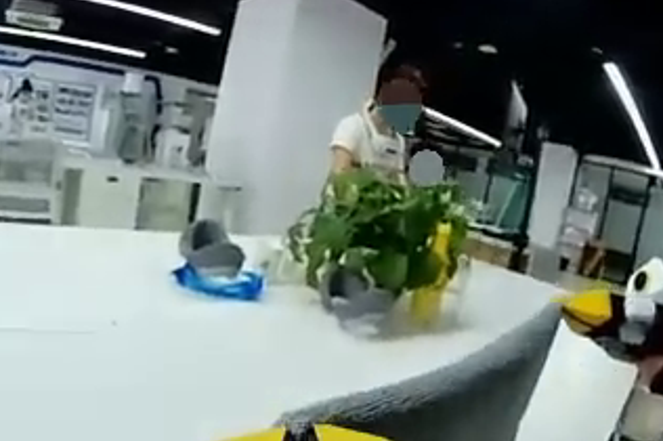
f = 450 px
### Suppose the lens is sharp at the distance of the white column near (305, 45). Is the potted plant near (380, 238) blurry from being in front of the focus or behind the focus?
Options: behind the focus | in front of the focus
in front of the focus

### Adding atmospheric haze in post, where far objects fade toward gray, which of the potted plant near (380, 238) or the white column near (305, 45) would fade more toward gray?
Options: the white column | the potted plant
the white column

